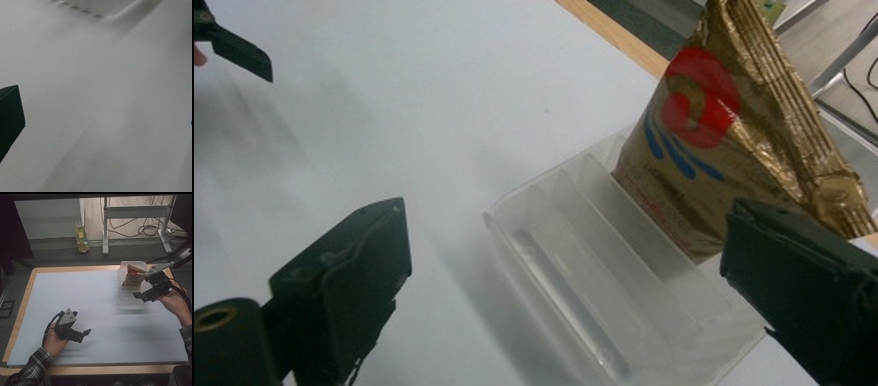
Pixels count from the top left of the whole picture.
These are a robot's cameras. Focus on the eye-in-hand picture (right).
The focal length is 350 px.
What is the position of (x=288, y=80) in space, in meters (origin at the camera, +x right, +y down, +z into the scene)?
(-0.236, -0.107, 0.333)

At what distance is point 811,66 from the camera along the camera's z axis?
4.595 ft

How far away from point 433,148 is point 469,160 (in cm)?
3.4

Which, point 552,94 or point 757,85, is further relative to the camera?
point 552,94

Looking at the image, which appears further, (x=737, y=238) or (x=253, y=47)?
(x=253, y=47)

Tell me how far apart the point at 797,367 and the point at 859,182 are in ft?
0.716

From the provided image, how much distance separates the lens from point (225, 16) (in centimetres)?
36.7

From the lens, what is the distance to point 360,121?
0.318 m

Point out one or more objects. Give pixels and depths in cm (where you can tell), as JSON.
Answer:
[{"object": "clear plastic divided bin", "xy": [614, 282]}, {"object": "gold foil snack bag", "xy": [726, 137], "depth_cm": 12.4}]

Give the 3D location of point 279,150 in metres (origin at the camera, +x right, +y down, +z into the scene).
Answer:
(-0.216, -0.036, 0.295)

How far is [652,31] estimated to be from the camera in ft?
4.822

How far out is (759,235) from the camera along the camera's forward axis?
0.075 metres

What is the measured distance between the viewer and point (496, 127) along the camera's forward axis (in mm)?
327

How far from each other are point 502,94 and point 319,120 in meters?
0.170

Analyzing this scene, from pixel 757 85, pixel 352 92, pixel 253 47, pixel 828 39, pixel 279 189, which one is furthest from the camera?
pixel 828 39

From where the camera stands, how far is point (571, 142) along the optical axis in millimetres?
326

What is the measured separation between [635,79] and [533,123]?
13.0 cm

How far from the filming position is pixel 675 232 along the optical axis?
195mm
